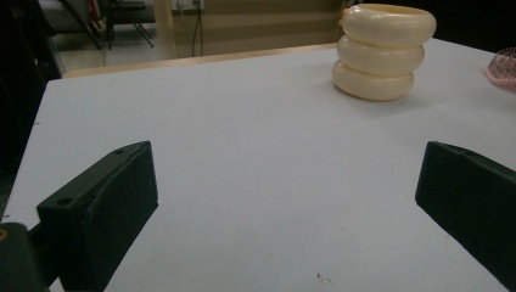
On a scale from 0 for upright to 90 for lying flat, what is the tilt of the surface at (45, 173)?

90°

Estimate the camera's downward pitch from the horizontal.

35°

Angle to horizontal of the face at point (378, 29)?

80°

